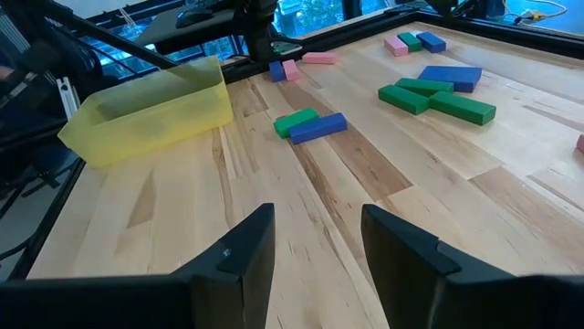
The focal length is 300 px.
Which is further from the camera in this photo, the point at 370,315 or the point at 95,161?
the point at 95,161

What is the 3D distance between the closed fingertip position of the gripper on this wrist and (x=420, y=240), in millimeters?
39

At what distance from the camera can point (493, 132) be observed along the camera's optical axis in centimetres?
32.2

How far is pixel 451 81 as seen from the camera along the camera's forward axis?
1.327 ft

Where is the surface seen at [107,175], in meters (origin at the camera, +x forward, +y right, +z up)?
(0.437, -0.284, -0.015)

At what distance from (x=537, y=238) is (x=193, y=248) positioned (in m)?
0.290

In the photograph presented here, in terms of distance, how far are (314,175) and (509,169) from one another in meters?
0.190

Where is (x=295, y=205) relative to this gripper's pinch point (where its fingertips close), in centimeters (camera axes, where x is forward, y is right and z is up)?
(19.4, -1.4, -2.2)

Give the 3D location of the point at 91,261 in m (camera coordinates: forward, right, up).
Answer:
(0.303, -0.213, -0.100)

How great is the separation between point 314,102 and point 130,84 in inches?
13.91

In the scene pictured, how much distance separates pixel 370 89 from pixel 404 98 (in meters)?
0.083

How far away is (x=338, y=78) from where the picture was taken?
52.5 centimetres

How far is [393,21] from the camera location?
2.199 feet

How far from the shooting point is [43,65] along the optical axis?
1.652 feet

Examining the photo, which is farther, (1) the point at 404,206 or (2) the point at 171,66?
(2) the point at 171,66

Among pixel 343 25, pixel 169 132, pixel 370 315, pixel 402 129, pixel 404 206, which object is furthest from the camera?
pixel 343 25

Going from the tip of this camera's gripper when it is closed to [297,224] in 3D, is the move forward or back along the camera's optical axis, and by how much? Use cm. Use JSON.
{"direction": "forward", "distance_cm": 17.4}

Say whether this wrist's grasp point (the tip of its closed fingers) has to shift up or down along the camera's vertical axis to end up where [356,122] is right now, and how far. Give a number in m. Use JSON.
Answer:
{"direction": "up", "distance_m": 0.076}

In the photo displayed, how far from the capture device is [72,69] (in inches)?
20.91

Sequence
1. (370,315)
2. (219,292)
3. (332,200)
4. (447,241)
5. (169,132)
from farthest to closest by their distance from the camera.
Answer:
(169,132)
(332,200)
(447,241)
(370,315)
(219,292)

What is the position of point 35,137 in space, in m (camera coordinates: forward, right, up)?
(0.586, -0.526, 0.055)

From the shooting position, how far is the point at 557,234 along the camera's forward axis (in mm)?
219

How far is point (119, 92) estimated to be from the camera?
548 mm

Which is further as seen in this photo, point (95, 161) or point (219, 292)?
point (95, 161)

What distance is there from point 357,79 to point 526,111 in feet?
0.801

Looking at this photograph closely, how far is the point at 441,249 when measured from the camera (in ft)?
0.235

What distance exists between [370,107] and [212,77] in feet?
1.026
